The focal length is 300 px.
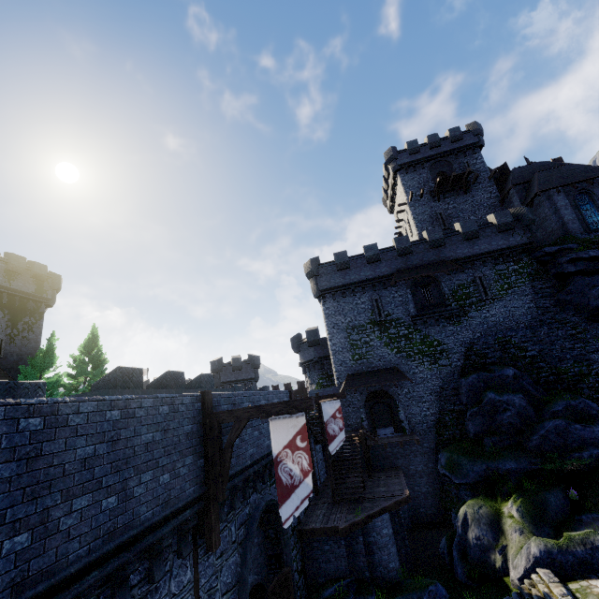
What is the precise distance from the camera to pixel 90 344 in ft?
103

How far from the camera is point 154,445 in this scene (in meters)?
6.77

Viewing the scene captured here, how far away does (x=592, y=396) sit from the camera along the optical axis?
72.0 feet

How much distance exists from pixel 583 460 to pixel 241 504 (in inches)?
781

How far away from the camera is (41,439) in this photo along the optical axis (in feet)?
15.0

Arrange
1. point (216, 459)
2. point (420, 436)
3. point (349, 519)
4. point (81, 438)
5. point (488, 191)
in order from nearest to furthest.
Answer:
point (81, 438) < point (216, 459) < point (349, 519) < point (420, 436) < point (488, 191)

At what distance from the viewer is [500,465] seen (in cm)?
1873

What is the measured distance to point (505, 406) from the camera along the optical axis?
2072 cm

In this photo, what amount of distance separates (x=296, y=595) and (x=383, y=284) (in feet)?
75.3

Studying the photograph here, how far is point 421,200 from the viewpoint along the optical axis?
3644cm

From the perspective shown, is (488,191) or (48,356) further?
(488,191)

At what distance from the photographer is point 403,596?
13.7 metres

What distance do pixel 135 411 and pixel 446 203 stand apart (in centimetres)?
3852

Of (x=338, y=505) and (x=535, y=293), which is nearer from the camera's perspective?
(x=338, y=505)

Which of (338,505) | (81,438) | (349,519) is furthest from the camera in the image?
(338,505)

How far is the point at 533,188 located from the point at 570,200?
317 centimetres

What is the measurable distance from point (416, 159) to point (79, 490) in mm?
42731

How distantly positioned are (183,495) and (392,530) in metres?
14.9

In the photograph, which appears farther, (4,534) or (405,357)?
(405,357)

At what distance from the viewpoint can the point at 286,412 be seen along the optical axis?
826 centimetres

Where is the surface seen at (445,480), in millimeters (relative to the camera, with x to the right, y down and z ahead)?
(11207, 13946, 23062)

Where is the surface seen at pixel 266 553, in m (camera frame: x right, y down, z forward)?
(-1.55, 11.87, 13.99)

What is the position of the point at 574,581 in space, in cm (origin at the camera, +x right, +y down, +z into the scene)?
(995, 1022, 1085)
